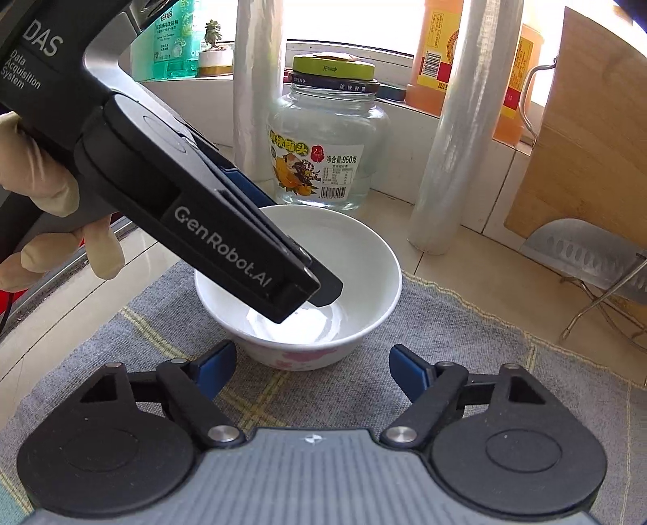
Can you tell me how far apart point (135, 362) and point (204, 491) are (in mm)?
148

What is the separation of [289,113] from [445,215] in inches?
6.30

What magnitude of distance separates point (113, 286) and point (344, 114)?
0.756ft

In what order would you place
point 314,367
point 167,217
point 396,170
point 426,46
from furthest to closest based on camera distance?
point 396,170 → point 426,46 → point 314,367 → point 167,217

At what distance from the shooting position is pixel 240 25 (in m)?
0.22

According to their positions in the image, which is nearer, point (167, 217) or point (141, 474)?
point (141, 474)

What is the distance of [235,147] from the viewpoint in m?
0.32

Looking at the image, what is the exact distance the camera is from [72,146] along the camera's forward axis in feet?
0.19

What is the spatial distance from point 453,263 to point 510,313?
7.1 cm

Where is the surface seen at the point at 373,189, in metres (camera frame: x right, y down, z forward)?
(0.073, -0.105, 0.345)

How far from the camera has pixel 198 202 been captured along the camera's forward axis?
68mm

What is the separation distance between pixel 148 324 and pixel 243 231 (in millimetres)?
138

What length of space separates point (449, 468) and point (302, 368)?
110 millimetres

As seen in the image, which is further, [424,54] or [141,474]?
[424,54]

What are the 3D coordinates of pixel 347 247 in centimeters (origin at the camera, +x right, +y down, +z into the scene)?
(2.2, -1.9, 19.0)

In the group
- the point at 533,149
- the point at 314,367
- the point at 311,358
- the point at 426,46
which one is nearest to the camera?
the point at 311,358

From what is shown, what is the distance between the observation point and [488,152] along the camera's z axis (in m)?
0.25

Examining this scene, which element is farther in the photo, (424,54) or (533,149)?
(424,54)

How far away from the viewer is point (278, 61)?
24.9 centimetres

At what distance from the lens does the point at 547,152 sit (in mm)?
174

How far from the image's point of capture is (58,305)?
17.7 cm

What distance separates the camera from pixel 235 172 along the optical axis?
0.575 feet

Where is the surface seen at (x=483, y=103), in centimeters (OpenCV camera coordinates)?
(12.6, -12.8, 16.9)
